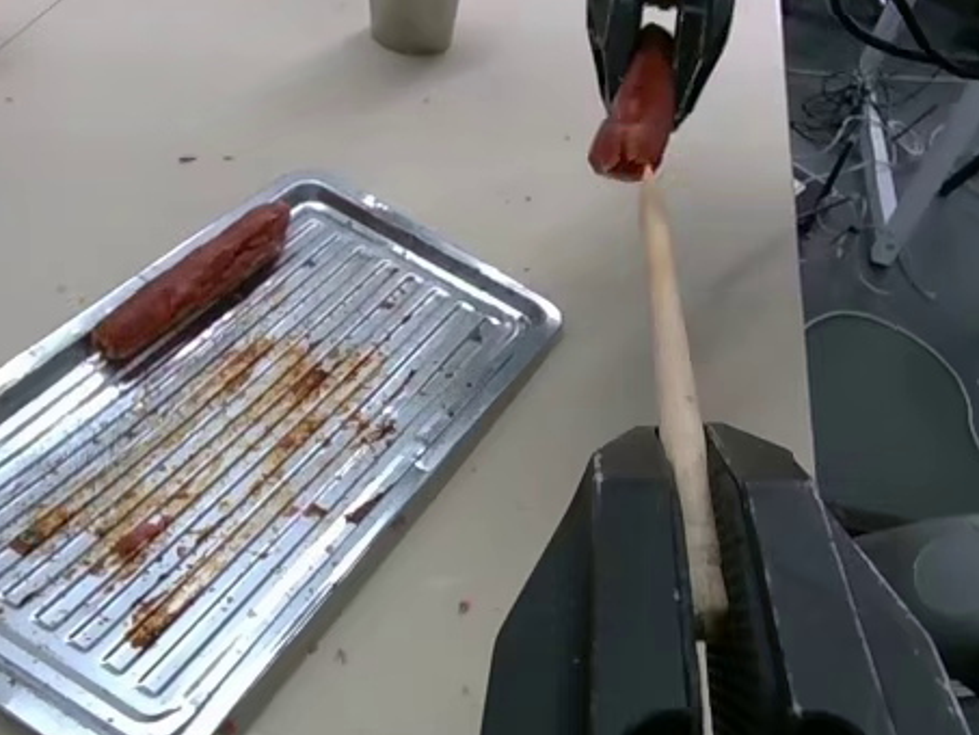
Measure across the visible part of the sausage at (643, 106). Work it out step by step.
Actual size ~ 1.6 cm
Opposite edges: (617, 95), (675, 120)
Size in pixels = sqrt((675 - 617)**2 + (120 - 95)**2) = 63 px
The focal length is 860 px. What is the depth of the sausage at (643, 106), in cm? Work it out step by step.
Distance = focal length * actual size / size in pixels = 860 * 1.6 / 63 = 21.8 cm
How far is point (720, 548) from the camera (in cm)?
8.0
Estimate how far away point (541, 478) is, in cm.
30.9
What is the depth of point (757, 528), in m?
0.073
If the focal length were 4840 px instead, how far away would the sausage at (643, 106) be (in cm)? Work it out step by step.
Distance = focal length * actual size / size in pixels = 4840 * 1.6 / 63 = 122.9 cm
